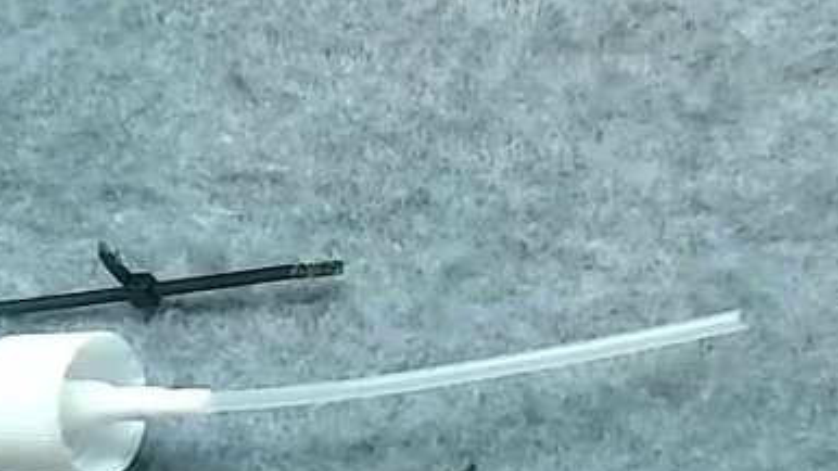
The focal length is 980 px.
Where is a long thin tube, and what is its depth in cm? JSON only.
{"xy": [715, 326], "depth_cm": 15.0}
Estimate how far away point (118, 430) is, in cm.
15.6
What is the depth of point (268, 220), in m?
0.16
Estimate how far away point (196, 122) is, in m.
0.17
